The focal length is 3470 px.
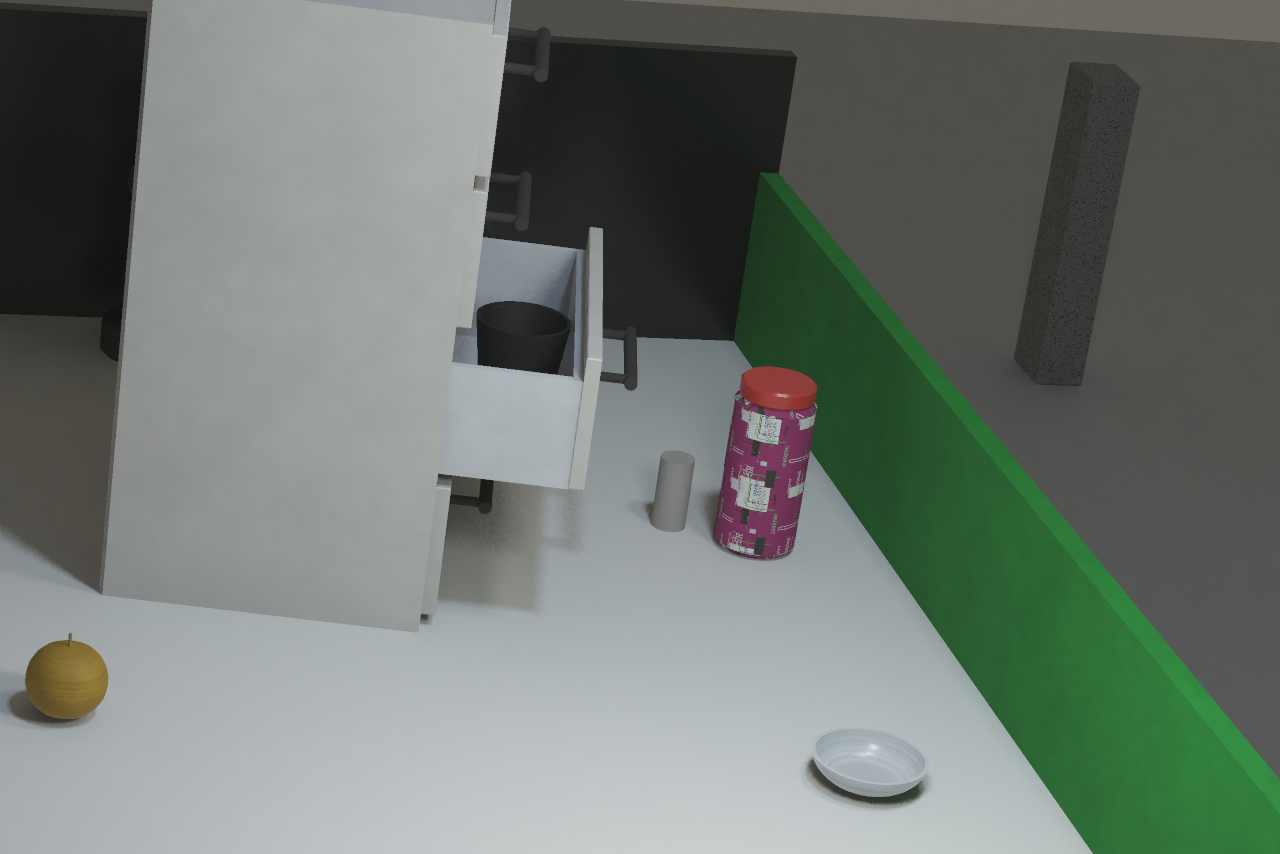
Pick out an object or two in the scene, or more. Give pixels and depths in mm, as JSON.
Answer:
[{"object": "cylinder", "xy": [672, 491], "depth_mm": 2984}]

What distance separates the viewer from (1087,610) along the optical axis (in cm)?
258.6

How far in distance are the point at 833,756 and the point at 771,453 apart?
0.374 meters

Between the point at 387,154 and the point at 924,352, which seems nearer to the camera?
the point at 387,154

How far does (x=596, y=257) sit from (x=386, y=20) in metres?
0.399

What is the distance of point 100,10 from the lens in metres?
3.174

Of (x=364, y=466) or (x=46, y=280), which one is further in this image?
(x=46, y=280)

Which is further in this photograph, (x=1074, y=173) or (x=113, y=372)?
(x=1074, y=173)

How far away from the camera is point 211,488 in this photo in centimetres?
270.2

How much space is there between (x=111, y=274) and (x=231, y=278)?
0.657 meters

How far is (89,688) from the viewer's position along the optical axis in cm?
251.6

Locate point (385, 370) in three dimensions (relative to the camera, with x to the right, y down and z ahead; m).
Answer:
(-0.196, -0.043, 2.665)

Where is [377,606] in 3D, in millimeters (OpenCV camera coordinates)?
(-208, 142, 2742)

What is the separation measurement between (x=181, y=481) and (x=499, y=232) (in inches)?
28.30

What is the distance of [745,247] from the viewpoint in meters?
3.414

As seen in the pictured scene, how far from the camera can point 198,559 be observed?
2.725 metres

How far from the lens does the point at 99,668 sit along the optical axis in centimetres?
252.6

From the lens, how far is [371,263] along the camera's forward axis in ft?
8.635
